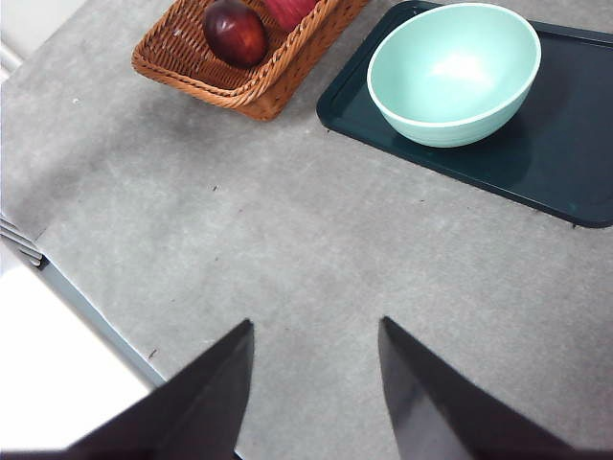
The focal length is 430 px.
> How far is the flat dark tray at 564,162 located from the plum at 235,32?
31.8 centimeters
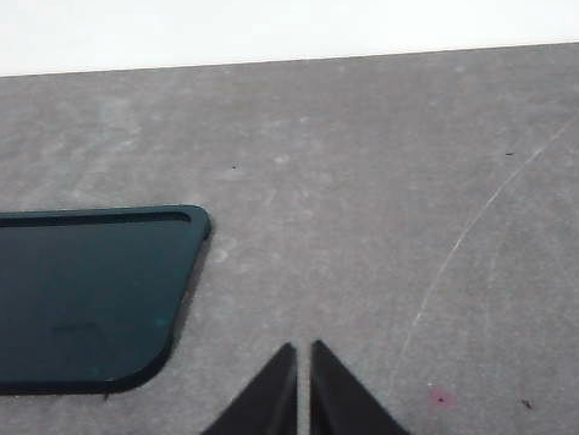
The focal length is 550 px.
> How far is the dark tray at 47,297 located from the surface at 530,304?
27.5 centimeters
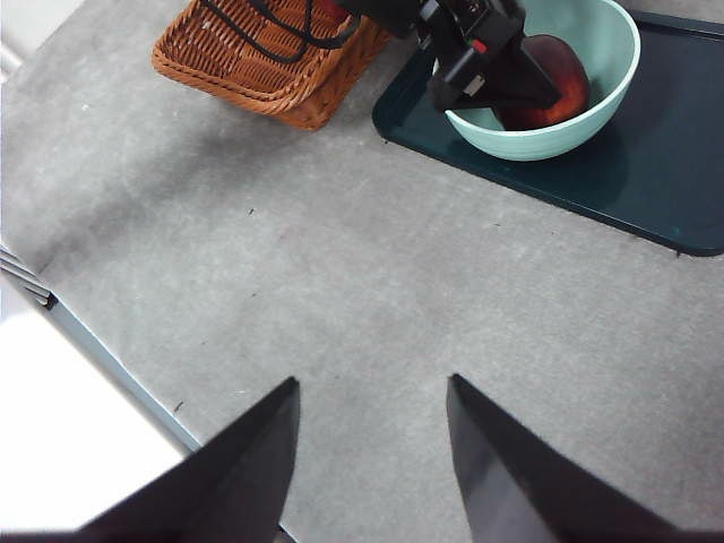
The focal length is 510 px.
> How far is the surface at 322,404 located from the surface at 302,45?
31.7 centimeters
